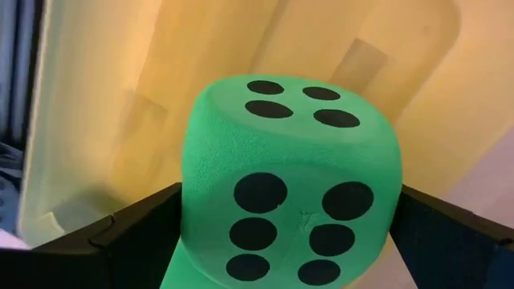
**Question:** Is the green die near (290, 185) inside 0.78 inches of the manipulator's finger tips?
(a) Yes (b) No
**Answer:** b

